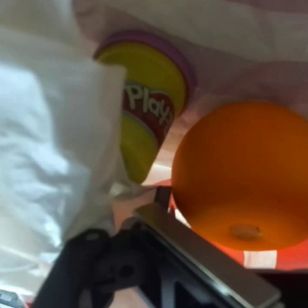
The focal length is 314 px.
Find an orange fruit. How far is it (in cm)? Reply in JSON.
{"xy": [250, 167], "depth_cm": 12.1}
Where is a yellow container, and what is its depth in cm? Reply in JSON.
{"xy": [155, 98], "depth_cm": 12.3}
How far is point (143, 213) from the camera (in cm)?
11.8
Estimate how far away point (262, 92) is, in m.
0.143
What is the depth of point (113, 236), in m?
0.112
